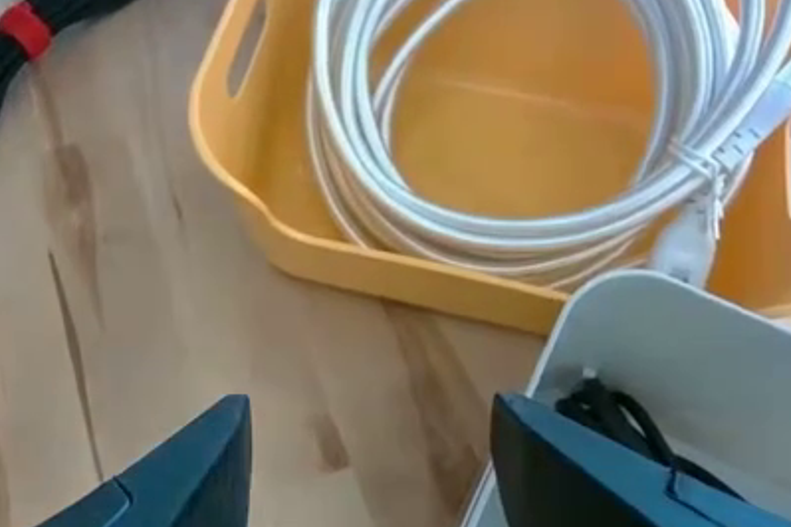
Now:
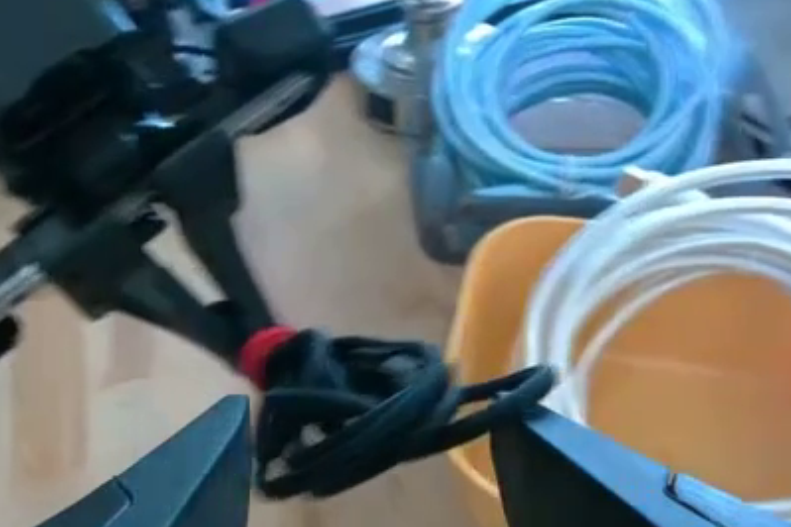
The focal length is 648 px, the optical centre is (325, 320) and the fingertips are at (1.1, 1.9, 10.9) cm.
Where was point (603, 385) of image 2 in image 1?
[410, 111]
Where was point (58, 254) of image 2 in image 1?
out of view
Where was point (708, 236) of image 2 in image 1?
out of view
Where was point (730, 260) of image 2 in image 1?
out of view
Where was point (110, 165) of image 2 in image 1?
out of view
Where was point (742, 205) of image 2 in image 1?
out of view
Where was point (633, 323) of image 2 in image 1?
[449, 27]
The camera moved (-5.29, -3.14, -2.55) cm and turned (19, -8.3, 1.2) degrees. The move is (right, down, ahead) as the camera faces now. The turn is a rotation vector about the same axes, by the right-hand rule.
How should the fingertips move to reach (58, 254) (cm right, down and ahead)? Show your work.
In image 1: out of view, so can't triangulate
Depth ≈ 20.3 cm
Right of the camera = (x - centre x) * depth / focal length = (58 - 325) * 20.3 / 648 = -8.4 cm
Down from the camera = (y - centre y) * depth / focal length = (254 - 320) * 20.3 / 648 = -2.1 cm
From the fingertips = (right, down, depth) - fingertips = (-8.4, -2.1, 20.3) - (1.1, 1.9, 10.9) = (-9.5, -4.0, 9.4) cm
Between the fingers? no
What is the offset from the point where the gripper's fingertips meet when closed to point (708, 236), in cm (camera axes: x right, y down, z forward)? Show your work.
In image 1: out of view, so can't triangulate
Depth ≈ 25.4 cm
Right of the camera ≈ 15.2 cm
Down from the camera ≈ -3.3 cm
From the fingertips = (right, down, depth) - fingertips = (15.2, -3.3, 25.4) - (1.1, 1.9, 10.9) = (14.1, -5.2, 14.5) cm
Between the fingers? no
